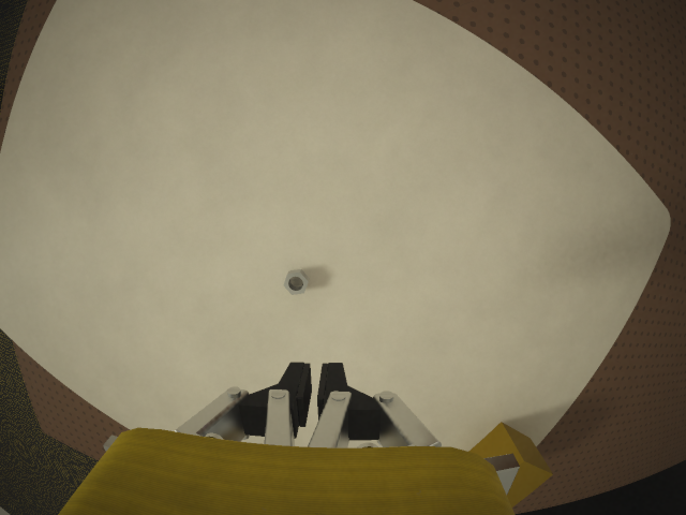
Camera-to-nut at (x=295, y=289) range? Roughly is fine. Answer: 8 in from the camera.
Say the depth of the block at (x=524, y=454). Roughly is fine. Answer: 8 in from the camera.
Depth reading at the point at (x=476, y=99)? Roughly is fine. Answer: Maybe 7 in.
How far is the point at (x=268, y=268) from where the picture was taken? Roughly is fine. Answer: Maybe 8 in.
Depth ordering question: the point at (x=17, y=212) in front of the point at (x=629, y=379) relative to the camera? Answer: yep
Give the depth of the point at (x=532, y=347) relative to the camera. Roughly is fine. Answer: The camera is 8 in from the point at (x=532, y=347).
